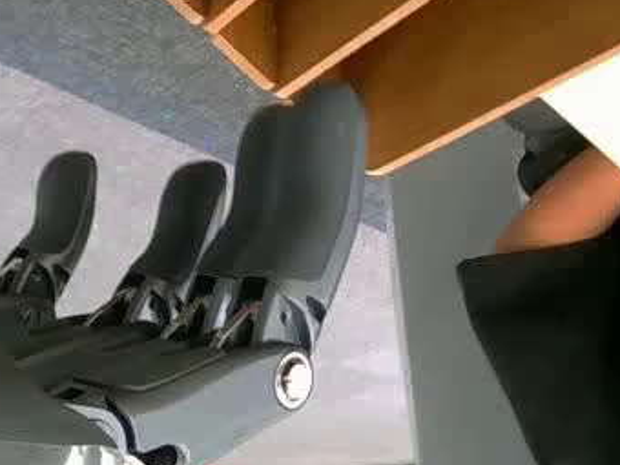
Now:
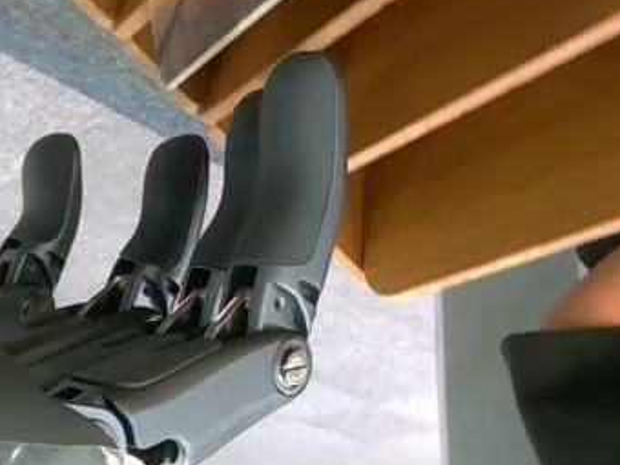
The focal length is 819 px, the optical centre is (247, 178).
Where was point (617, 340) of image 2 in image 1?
[558, 257]
